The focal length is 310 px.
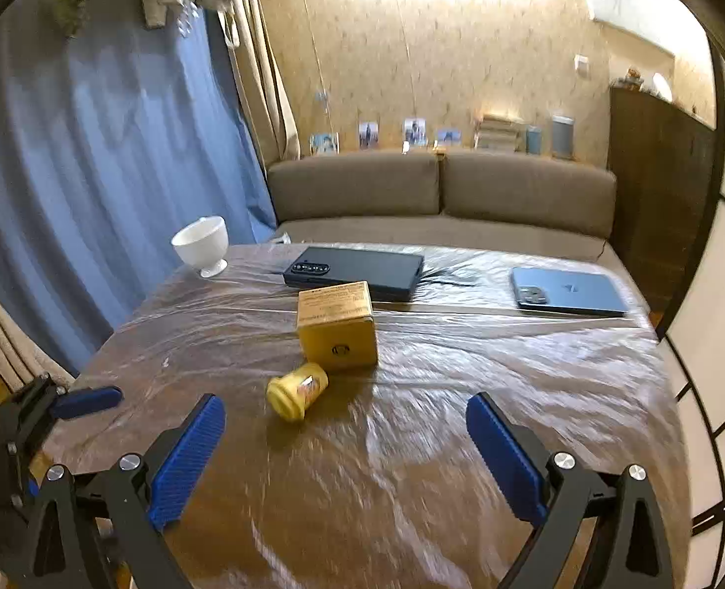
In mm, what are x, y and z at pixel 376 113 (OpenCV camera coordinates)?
(84, -991, 1457)

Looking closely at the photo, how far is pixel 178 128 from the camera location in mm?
920

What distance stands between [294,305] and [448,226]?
1.180 meters

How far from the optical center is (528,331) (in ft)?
0.801

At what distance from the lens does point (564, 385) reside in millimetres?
195

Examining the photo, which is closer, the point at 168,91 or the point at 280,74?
the point at 168,91

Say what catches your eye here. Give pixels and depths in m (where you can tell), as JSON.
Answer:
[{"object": "small yellow jar", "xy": [297, 390], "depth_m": 0.199}, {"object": "brown sofa", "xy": [441, 194], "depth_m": 1.415}, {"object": "dark phone", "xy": [357, 274]}, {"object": "blue phone", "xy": [568, 291], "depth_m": 0.272}, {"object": "white footed cup", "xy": [201, 244], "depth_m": 0.359}, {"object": "yellow cardboard box", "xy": [338, 328], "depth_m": 0.217}]

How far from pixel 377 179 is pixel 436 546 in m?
1.460

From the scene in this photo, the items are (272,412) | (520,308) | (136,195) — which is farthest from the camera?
(136,195)

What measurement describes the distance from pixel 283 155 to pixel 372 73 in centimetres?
68.5

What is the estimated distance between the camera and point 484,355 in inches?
9.18

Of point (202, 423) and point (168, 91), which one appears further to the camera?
point (168, 91)

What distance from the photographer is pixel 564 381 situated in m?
0.198

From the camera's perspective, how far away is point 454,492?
5.98 inches

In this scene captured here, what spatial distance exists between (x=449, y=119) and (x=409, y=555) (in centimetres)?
172.2

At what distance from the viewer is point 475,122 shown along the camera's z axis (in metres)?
1.358

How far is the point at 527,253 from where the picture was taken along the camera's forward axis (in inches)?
44.09

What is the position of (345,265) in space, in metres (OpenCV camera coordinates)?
(-0.019, -0.032, 0.337)
